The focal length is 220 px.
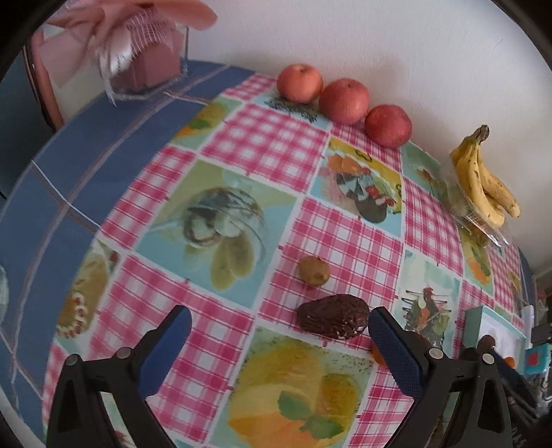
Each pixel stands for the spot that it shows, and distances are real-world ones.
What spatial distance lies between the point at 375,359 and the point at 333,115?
0.315 meters

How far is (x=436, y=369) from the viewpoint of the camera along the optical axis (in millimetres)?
47

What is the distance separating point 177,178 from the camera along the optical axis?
0.200m

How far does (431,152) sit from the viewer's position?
0.336 m

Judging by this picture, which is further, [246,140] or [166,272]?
[246,140]

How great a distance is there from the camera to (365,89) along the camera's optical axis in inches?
10.24

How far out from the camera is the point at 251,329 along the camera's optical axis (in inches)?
5.90

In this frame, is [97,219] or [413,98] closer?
[97,219]

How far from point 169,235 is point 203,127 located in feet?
0.480

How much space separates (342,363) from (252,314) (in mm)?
89

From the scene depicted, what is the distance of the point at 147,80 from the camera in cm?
24.1

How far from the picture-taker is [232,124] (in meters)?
0.247

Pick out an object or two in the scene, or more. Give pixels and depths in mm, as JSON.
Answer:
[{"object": "dark avocado", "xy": [333, 316], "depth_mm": 140}, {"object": "small brown kiwi", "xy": [313, 271], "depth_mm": 163}]

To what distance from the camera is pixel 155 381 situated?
2.26 inches

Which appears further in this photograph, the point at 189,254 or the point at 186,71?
the point at 186,71

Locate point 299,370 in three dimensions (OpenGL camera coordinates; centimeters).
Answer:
(1.9, -11.4, -14.0)

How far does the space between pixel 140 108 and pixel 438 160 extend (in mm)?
545

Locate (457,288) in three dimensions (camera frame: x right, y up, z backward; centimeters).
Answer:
(24.2, -7.9, -20.1)
